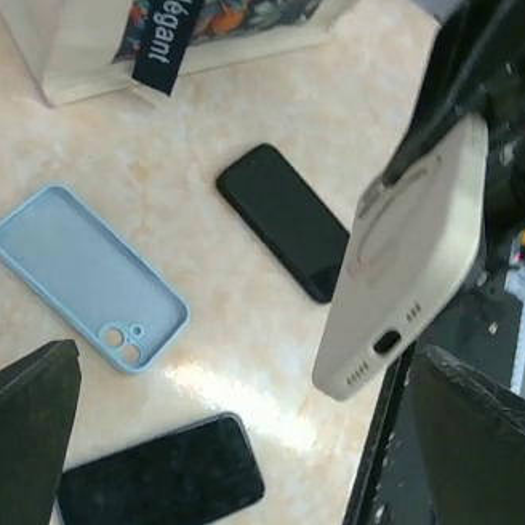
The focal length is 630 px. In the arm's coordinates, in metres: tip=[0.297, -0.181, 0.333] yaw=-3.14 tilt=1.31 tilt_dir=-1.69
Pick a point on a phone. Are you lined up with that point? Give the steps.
Phone: at (144, 496)
Spot straight below the gripper: (58, 485)
Gap right in the picture: about 0.059 m
Gap up in the picture: about -0.005 m
Picture right, in the arm's axes = (cos(yaw), sin(yaw)) = (cos(-3.14), sin(-3.14)) = (-1.000, -0.002)
Picture up, in the arm's axes = (-sin(yaw), cos(yaw)) = (0.002, -1.000)
Move = gap right * picture right + gap up * picture up = 0.059 * (-1.000, -0.002) + (-0.005) * (0.002, -1.000) = (-0.059, 0.005) m
New position = tip + move = (0.297, -0.181) + (-0.059, 0.005) = (0.238, -0.176) m
Length of the move = sqrt((-0.059)^2 + 0.005^2) = 0.059 m
Lined up (within 0.02 m)? 0.059 >= 0.02, so no
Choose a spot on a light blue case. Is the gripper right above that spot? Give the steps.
Light blue case: at (60, 248)
Spot straight below the gripper: (58, 485)
Gap right in the picture: about -0.019 m
Gap up in the picture: about 0.170 m
Picture right, in the arm's axes = (cos(yaw), sin(yaw)) = (cos(-3.14), sin(-3.14)) = (-1.000, -0.002)
Picture up, in the arm's axes = (-sin(yaw), cos(yaw)) = (0.002, -1.000)
Move = gap right * picture right + gap up * picture up = -0.019 * (-1.000, -0.002) + 0.170 * (0.002, -1.000) = (0.019, -0.170) m
New position = tip + move = (0.297, -0.181) + (0.019, -0.170) = (0.316, -0.351) m
Length of the move = sqrt(0.019^2 + (-0.170)^2) = 0.171 m
Lined up (within 0.02 m)? 0.171 >= 0.02, so no
